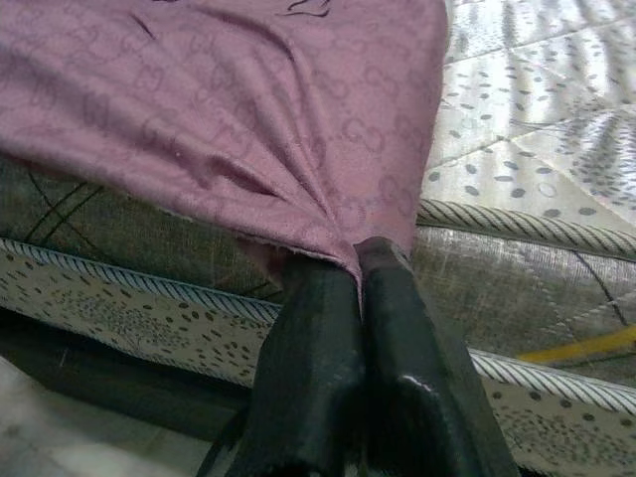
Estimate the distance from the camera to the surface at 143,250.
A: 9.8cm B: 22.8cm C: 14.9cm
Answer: B
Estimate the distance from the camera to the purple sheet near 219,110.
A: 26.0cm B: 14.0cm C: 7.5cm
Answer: B
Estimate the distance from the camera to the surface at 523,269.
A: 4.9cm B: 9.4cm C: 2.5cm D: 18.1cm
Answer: D
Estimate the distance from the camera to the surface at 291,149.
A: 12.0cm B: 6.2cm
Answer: A
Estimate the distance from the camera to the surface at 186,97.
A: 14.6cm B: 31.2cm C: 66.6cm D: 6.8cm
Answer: A
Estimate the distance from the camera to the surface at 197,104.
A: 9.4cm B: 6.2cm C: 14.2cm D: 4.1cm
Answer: C
